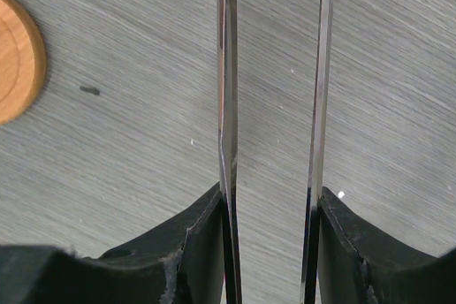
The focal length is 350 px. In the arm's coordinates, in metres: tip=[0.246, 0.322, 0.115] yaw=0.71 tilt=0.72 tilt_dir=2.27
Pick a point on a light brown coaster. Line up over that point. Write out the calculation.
Light brown coaster: pixel (20, 59)
Where the gripper would land: (273, 155)
Gap right in the picture ≈ -0.158 m
Gap up in the picture ≈ 0.065 m
Picture right, in the arm's axes = (cos(yaw), sin(yaw)) = (cos(0.71), sin(0.71)) = (0.758, 0.652)
Picture up, in the arm's axes = (-sin(yaw), cos(yaw)) = (-0.652, 0.758)
Move = gap right · picture right + gap up · picture up = -0.158 · (0.758, 0.652) + 0.065 · (-0.652, 0.758) = (-0.162, -0.054) m
Target = tip + move = (0.246, 0.322) + (-0.162, -0.054) = (0.084, 0.268) m
Length of the move = √((-0.162)² + (-0.054)²) = 0.171 m
Lined up before the move (within 0.02 m)? 0.171 ≥ 0.02, so no
